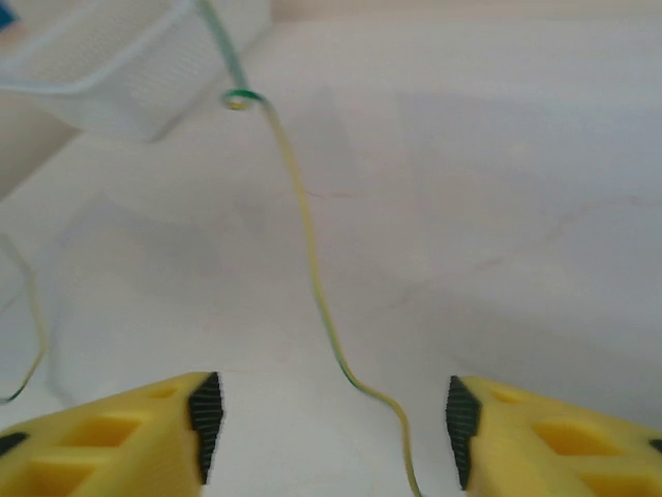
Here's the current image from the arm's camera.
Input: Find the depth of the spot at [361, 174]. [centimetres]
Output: 34.8 cm.
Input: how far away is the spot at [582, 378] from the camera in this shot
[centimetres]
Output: 20.7 cm.
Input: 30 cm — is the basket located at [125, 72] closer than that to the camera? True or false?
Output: False.
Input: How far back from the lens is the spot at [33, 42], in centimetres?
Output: 53.8 cm.
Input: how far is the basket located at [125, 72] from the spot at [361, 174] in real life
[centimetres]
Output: 27.0 cm.
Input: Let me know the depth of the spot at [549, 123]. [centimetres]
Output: 31.8 cm.
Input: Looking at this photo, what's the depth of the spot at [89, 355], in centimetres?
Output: 31.8 cm.
